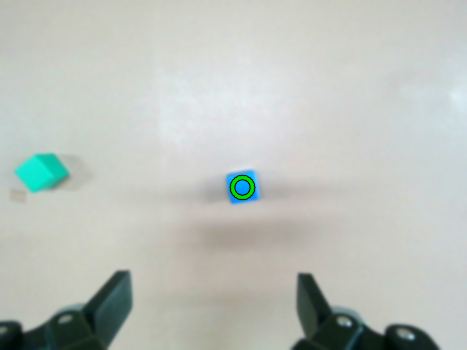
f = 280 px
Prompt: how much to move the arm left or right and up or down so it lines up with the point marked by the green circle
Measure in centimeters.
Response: 2.7 right; 0.3 up

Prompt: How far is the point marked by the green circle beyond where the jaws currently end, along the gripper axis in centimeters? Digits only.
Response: 32.9

